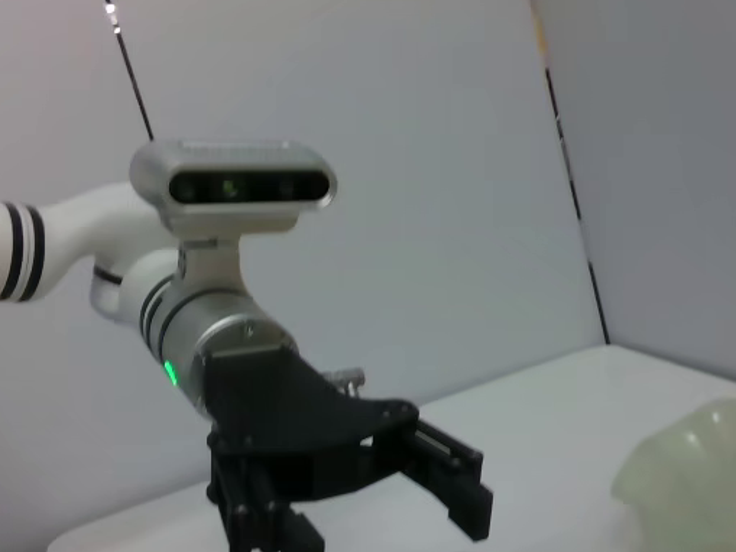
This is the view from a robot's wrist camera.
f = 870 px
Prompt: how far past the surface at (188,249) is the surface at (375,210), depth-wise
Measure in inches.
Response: 17.1

